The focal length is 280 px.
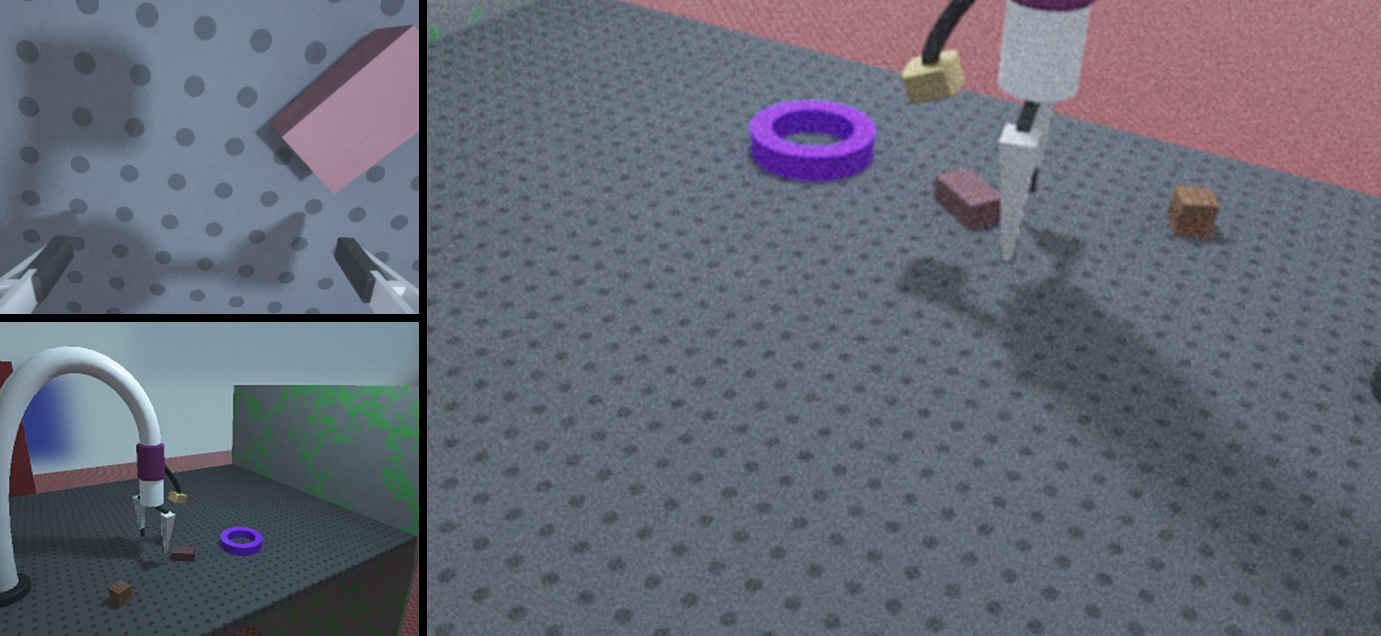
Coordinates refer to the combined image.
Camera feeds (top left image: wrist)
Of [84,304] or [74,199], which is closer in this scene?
[74,199]

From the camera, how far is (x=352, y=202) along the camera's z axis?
0.461ft

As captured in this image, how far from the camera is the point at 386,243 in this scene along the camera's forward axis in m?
0.149

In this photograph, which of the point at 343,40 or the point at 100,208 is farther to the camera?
the point at 100,208

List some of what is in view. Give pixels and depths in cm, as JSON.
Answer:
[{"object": "block", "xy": [357, 107], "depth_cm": 10.1}]

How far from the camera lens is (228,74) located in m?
0.118

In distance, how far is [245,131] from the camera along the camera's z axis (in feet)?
0.418

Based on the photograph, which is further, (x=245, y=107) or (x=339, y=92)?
(x=245, y=107)

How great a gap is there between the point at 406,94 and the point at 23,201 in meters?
0.171

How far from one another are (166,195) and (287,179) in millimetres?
59

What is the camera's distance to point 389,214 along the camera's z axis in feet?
0.469

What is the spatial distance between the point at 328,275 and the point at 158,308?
0.325ft

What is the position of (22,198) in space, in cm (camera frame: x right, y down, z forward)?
(-9.2, 2.0, 13.9)

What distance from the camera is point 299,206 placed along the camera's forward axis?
141 mm

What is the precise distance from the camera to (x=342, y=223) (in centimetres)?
14.5

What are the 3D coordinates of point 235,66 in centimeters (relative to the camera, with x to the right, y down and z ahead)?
(1.1, -3.8, 11.7)

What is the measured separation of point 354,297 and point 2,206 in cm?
19.6

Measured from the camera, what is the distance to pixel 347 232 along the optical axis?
0.482ft
